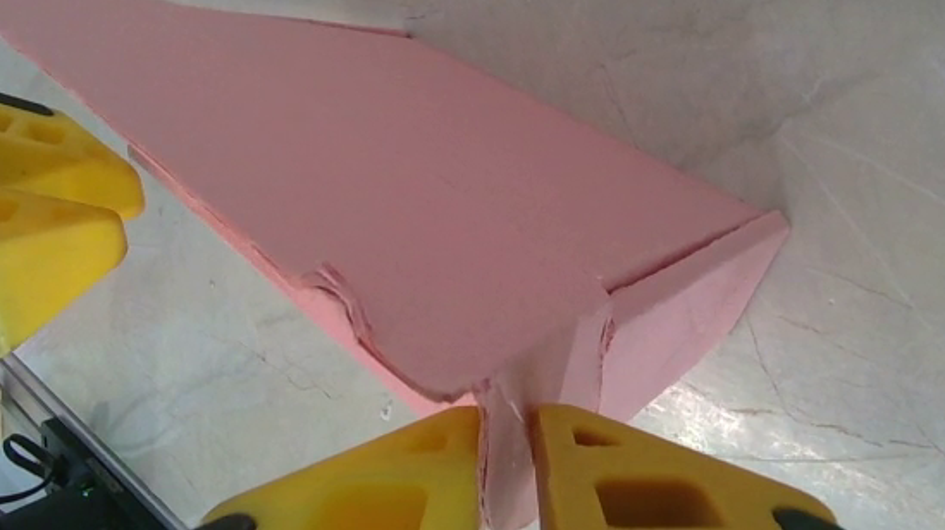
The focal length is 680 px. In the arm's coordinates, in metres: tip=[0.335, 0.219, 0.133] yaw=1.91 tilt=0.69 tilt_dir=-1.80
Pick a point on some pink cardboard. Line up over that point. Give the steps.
Pink cardboard: pixel (496, 253)
Going straight down, the gripper lands at: (508, 443)
Offset right in the image ≈ -0.008 m
Offset up in the image ≈ 0.024 m
Image right, in the arm's axes = (cos(yaw), sin(yaw)) = (cos(1.91), sin(1.91)) = (-0.333, 0.943)
Image up, in the arm's axes = (-sin(yaw), cos(yaw)) = (-0.943, -0.333)
Move = offset right · image right + offset up · image up = -0.008 · (-0.333, 0.943) + 0.024 · (-0.943, -0.333) = (-0.020, -0.016) m
New position = tip + move = (0.335, 0.219) + (-0.020, -0.016) = (0.315, 0.203) m
Length of the move = √((-0.020)² + (-0.016)²) = 0.026 m
Lined up before the move (within 0.02 m)? 0.026 ≥ 0.02, so no
